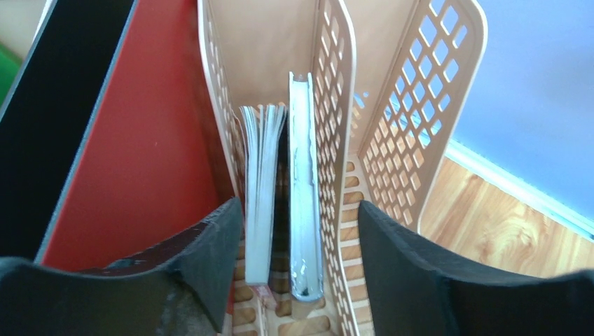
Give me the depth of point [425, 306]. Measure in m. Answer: Around 0.067 meters.
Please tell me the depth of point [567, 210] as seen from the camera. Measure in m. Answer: Around 0.460 meters.
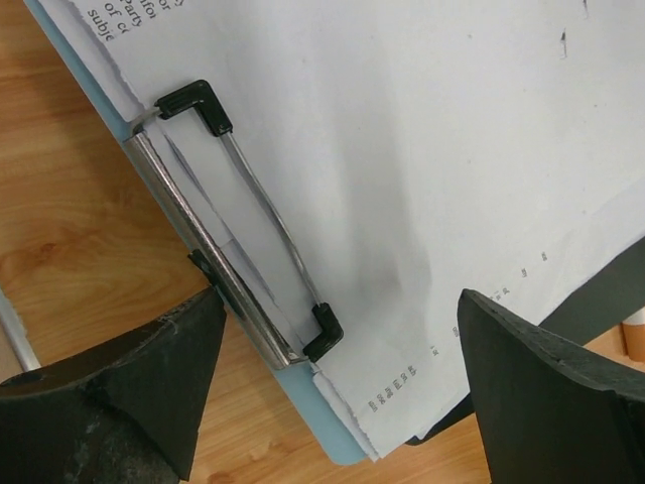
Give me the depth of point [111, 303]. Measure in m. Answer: Around 0.165 meters.
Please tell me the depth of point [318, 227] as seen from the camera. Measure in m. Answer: Around 0.153 meters.
